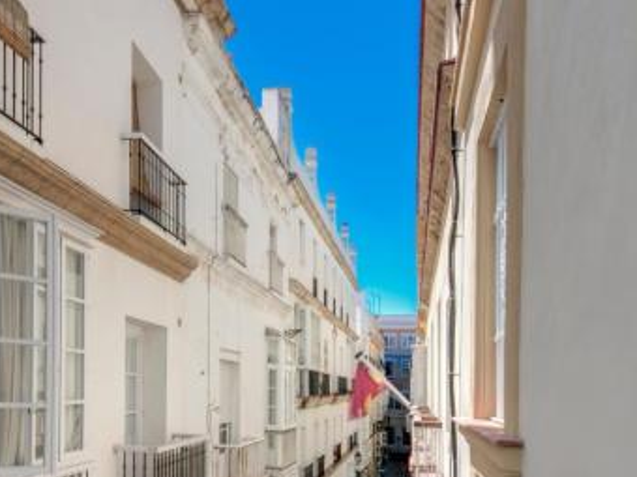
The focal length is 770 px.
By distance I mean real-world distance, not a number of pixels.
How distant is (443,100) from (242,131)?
5481 millimetres

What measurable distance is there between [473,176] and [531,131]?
2345mm

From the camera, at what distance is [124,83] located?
7707 millimetres

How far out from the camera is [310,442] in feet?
66.0

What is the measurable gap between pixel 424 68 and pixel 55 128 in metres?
6.20

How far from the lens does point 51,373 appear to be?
194 inches

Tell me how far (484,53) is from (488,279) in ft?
4.94

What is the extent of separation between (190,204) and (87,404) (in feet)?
12.6

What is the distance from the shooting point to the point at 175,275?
8.89m

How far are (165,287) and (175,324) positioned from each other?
1.82 ft

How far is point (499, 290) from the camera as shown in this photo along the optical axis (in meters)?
5.00

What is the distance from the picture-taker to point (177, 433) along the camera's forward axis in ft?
28.8

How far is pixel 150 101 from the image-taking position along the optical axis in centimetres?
880

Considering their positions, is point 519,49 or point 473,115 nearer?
point 519,49

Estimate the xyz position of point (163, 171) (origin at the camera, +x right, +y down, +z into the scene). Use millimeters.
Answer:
(-1695, -733, 8435)

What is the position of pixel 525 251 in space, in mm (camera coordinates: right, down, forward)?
(904, 62, 3446)

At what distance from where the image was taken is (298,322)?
19.2 metres

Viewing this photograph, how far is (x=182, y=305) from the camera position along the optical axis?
9279mm

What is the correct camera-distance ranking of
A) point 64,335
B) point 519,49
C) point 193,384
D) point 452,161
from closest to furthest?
point 519,49
point 64,335
point 452,161
point 193,384

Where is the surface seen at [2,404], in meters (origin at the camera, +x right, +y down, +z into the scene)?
(-1.92, 1.01, 4.51)

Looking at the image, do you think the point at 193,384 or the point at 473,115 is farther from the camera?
the point at 193,384

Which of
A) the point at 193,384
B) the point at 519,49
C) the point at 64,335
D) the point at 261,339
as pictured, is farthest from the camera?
the point at 261,339

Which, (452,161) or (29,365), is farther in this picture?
(452,161)
